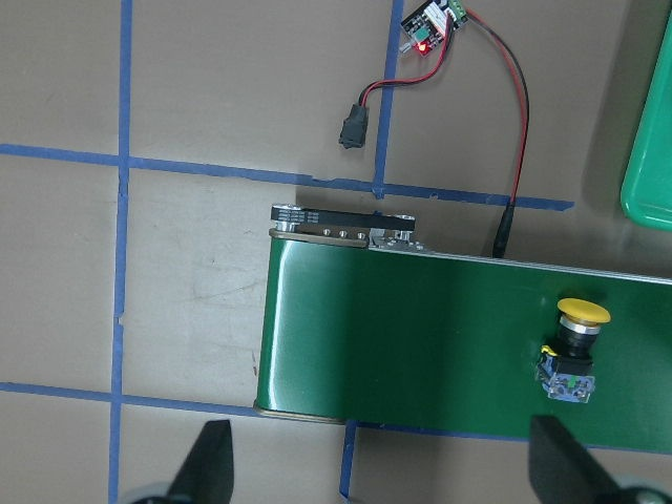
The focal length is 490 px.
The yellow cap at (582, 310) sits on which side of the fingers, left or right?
Right.

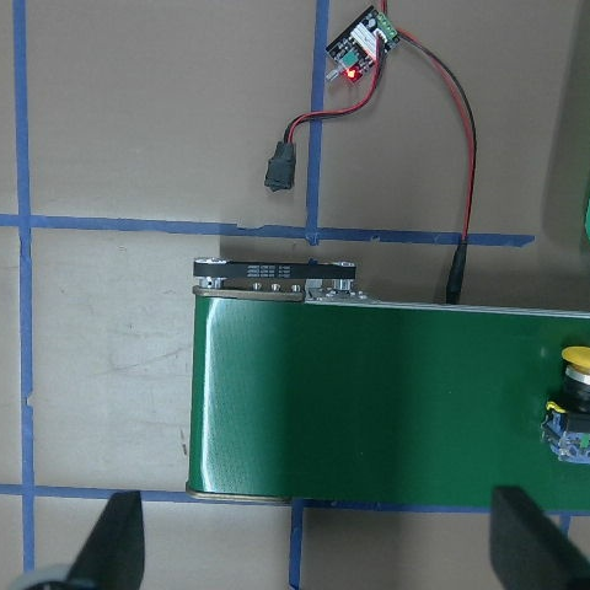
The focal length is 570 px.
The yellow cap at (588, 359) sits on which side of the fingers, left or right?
Right.

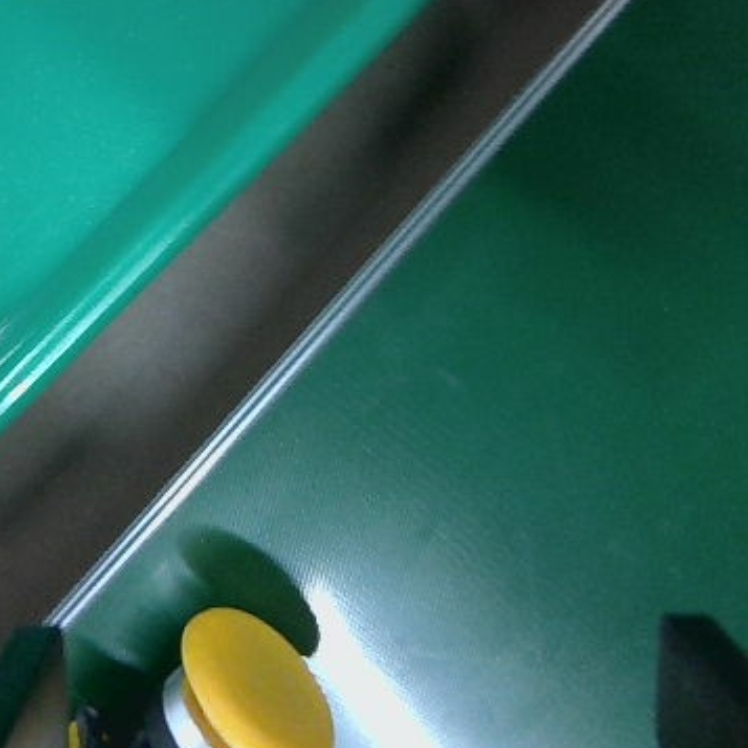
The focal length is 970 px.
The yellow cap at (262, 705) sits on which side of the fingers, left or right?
Left.

